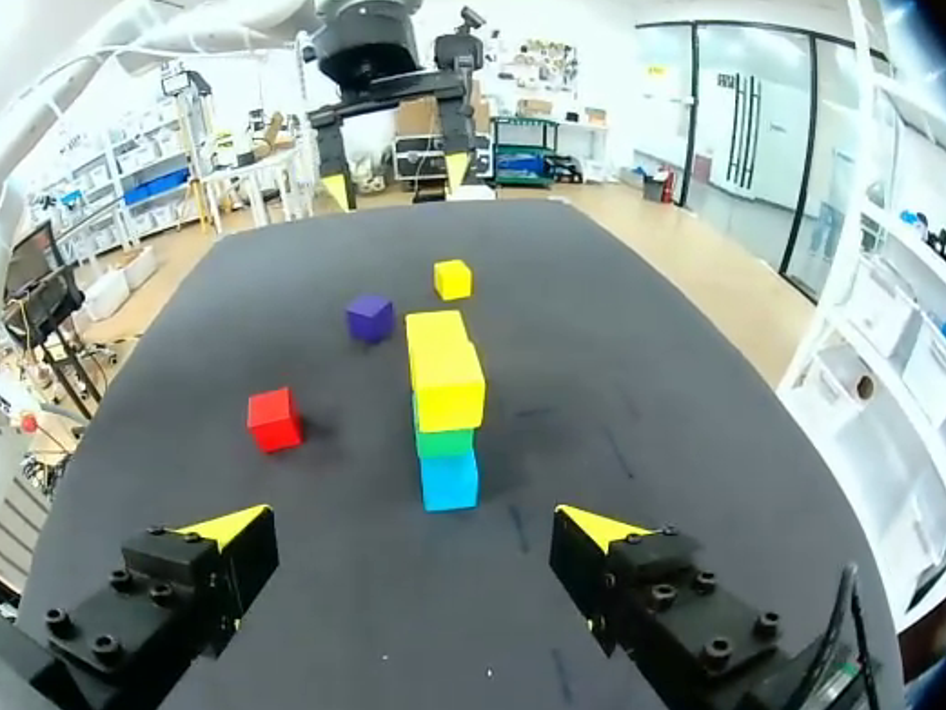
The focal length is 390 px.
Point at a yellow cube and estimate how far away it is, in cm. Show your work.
Pixel: (445, 373)
Endpoints: (445, 345), (452, 428)
Size in the image = √((452 - 445)² + (428 - 345)²) = 83 px
Physical size ≈ 3.9 cm
Depth = focal length · physical size / size in the image = 390 · 3.9 / 83 = 18.3 cm
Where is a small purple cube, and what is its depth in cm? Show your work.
Pixel: (369, 313)
Endpoints: (370, 295), (370, 342)
Size in the image = 342 - 295 = 47 px
Physical size ≈ 4.3 cm
Depth = focal length · physical size / size in the image = 390 · 4.3 / 47 = 35.7 cm
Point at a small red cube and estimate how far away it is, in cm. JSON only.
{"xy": [273, 418], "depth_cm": 23.8}
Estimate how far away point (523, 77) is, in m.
3.304
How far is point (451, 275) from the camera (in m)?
0.378
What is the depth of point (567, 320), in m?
0.358
